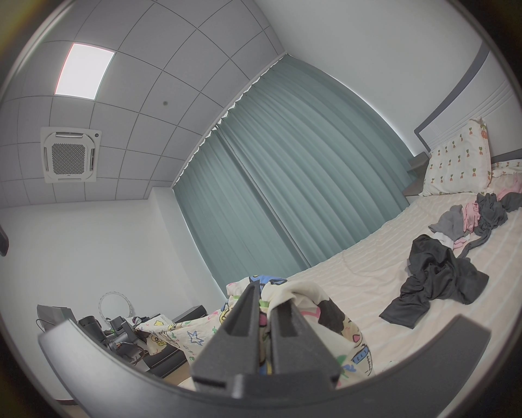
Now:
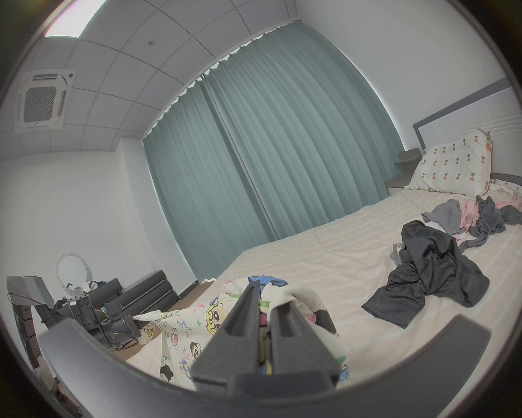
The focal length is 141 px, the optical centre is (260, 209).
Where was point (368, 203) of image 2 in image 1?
[389, 218]
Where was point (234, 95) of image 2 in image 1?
[249, 140]
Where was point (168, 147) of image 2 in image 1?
[197, 193]
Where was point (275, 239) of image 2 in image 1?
[308, 267]
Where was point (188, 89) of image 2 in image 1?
[206, 139]
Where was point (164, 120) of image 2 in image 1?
[190, 169]
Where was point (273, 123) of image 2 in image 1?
[288, 160]
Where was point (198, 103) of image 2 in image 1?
[217, 151]
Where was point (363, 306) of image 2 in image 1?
[380, 315]
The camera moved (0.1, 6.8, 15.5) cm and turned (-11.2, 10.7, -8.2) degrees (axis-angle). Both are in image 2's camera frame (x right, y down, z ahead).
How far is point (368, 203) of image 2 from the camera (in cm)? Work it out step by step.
In image 1: (389, 218)
Lens distortion: too large to triangulate
Depth ~ 120.5 cm
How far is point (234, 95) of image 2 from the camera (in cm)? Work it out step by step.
In image 1: (249, 140)
Lens distortion: too large to triangulate
Depth ~ 141.8 cm
